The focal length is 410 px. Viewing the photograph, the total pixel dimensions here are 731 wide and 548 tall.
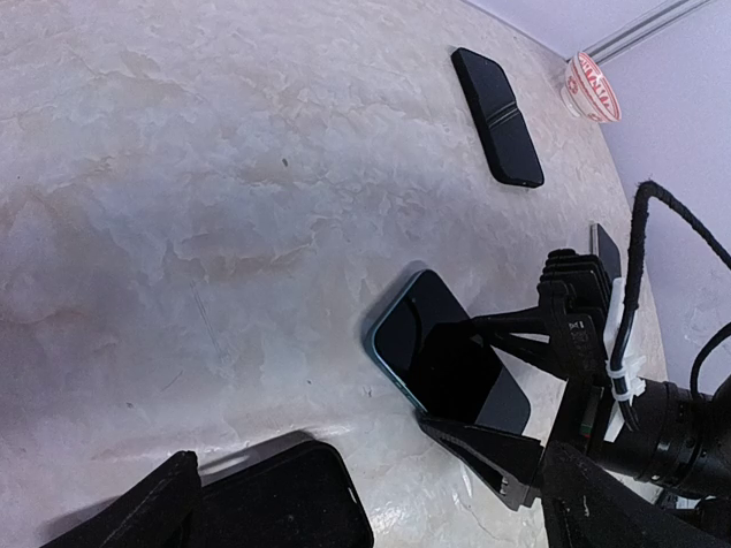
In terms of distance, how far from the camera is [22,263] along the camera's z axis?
0.450ft

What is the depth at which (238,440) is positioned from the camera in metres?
0.17

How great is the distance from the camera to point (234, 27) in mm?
230

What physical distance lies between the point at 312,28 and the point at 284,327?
223 mm

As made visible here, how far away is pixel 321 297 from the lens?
8.60 inches

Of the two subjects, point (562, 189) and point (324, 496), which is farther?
point (562, 189)

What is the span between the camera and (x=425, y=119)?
30.8 centimetres

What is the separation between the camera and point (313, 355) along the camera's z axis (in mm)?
207

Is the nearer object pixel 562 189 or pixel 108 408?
pixel 108 408

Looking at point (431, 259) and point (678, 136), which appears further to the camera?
point (678, 136)

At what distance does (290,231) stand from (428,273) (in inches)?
3.65

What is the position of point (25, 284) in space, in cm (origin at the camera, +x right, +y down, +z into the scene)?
(-15.1, 0.5, 13.6)

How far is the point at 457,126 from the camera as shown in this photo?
1.084ft

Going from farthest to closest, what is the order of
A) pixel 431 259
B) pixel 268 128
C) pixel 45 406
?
pixel 431 259 → pixel 268 128 → pixel 45 406

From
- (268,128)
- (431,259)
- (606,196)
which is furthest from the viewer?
(606,196)

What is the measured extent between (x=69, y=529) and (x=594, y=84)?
72.7 centimetres

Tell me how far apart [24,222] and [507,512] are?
1.145 feet

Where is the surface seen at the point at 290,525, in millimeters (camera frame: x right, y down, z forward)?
(-37, 124, 172)

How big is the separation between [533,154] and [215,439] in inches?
14.42

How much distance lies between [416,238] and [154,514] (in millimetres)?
226

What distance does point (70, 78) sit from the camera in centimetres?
16.3

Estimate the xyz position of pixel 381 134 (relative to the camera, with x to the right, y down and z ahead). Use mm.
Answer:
(11, -99, 276)

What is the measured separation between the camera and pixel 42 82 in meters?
0.15
